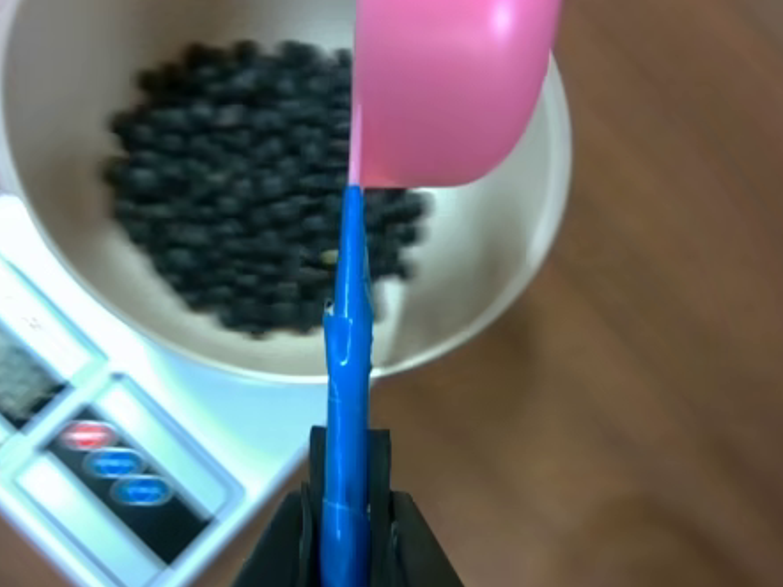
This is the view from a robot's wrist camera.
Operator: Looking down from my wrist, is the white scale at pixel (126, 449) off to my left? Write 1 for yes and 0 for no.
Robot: 1
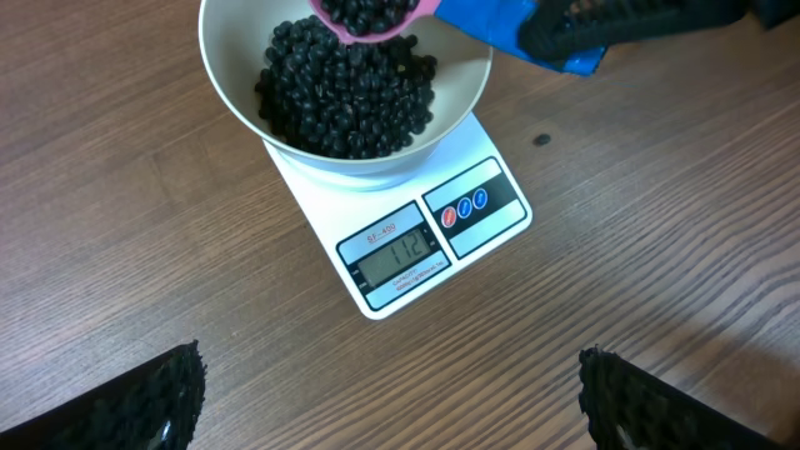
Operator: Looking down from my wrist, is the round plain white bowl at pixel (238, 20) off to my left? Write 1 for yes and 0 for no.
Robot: 1
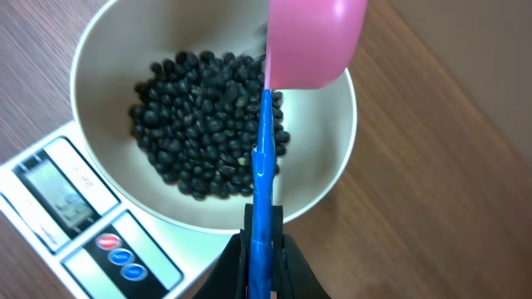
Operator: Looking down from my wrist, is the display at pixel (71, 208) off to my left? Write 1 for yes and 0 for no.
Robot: 1
